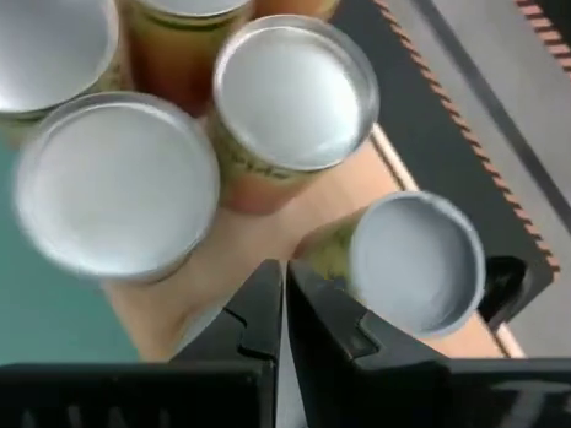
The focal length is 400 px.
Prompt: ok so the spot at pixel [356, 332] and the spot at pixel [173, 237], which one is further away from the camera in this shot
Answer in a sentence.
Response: I think the spot at pixel [173, 237].

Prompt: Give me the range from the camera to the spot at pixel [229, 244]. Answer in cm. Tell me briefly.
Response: Depth: 24.1 centimeters.

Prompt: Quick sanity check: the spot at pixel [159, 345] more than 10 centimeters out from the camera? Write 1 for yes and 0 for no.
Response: 1

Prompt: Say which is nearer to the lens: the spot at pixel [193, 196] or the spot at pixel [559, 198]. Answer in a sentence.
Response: The spot at pixel [193, 196] is nearer the lens.

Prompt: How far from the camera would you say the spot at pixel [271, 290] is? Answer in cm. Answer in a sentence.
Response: It's about 8.5 centimeters away.

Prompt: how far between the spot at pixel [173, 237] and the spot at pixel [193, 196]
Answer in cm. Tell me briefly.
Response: Around 1.7 centimeters, point to point.

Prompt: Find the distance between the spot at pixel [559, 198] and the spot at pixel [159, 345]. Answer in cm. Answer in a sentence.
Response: They're about 167.4 centimeters apart.

